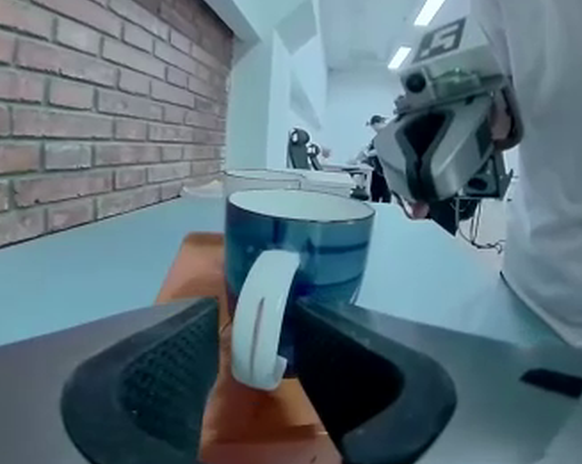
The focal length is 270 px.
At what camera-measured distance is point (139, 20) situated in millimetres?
448

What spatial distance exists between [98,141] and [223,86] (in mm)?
688

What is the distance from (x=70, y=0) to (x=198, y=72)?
52.4 cm

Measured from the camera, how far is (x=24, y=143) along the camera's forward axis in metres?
0.290

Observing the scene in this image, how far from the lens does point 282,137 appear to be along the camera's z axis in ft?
4.311

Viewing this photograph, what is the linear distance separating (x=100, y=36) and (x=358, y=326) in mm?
639

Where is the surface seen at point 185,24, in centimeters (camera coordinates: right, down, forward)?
(-31.2, -63.3, 62.4)

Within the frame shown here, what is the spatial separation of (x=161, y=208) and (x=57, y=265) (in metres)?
0.372

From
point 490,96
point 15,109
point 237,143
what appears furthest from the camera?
point 237,143

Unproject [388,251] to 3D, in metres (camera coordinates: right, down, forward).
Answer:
(0.199, 0.043, 0.553)

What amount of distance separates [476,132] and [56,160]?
1.900ft

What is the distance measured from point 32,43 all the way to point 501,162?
64.2cm

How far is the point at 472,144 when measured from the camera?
15.1 centimetres

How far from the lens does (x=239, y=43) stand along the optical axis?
3.190ft

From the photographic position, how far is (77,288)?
0.917 feet

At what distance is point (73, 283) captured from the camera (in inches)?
11.25

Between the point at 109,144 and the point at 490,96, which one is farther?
the point at 109,144

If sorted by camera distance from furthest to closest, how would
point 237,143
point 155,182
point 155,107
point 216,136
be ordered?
point 237,143, point 216,136, point 155,182, point 155,107

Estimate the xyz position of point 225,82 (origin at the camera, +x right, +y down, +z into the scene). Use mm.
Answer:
(-266, -618, 978)

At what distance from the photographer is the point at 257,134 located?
108.3 cm

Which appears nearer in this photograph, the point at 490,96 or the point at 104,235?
the point at 490,96

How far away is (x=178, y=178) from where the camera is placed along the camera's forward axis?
31.18 inches

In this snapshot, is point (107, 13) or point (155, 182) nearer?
point (107, 13)
